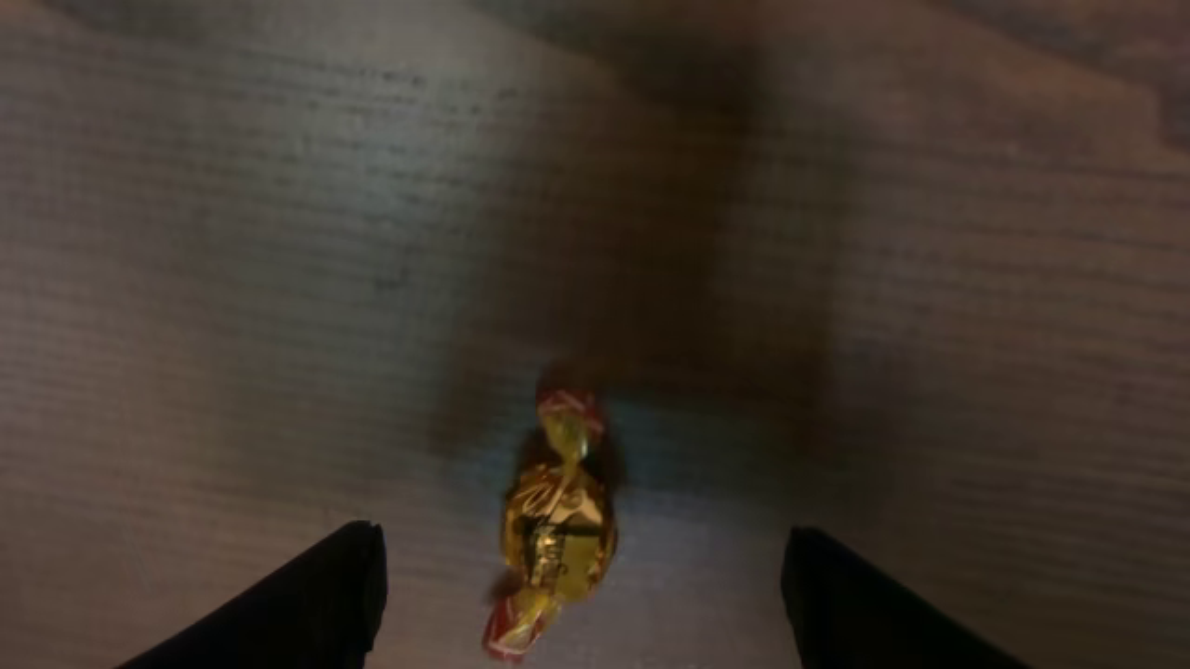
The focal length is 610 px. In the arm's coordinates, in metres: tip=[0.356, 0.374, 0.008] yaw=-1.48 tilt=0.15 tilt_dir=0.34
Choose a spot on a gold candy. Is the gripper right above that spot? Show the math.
Gold candy: at (555, 521)
Spot straight below the gripper: (595, 503)
Offset right in the image ~ -0.006 m
Offset up in the image ~ -0.003 m
Image right, in the arm's axes = (cos(yaw), sin(yaw)) = (cos(-1.48), sin(-1.48)) = (0.091, -0.996)
Image up, in the arm's axes = (-sin(yaw), cos(yaw)) = (0.996, 0.091)
Move = offset right * image right + offset up * image up = -0.006 * (0.091, -0.996) + (-0.003) * (0.996, 0.091) = (-0.004, 0.006) m
Target = tip + move = (0.356, 0.374) + (-0.004, 0.006) = (0.352, 0.380) m
Length of the move = sqrt((-0.004)**2 + 0.006**2) = 0.007 m
Lined up (within 0.02 m)? 0.007 < 0.02, so yes
